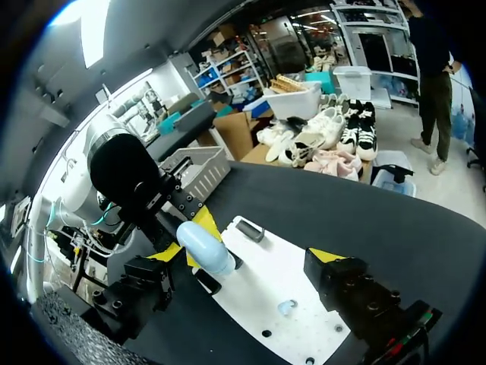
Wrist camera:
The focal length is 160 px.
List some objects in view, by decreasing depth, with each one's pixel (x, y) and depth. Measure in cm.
- cardboard box: [232, 79], 317.6 cm
- teal plastic bin: [327, 86], 92.3 cm
- white plastic bin: [304, 105], 92.2 cm
- white plastic bin: [355, 81], 74.8 cm
- white sneaker: [333, 129], 70.3 cm
- white sneaker: [301, 149], 67.8 cm
- black sneaker: [348, 142], 61.8 cm
- black sneaker: [367, 147], 54.2 cm
- gray plastic crate: [209, 166], 43.2 cm
- white board: [272, 273], 22.8 cm
- light blue plastic piece: [285, 308], 15.8 cm
- light blue plastic piece: [209, 253], 11.2 cm

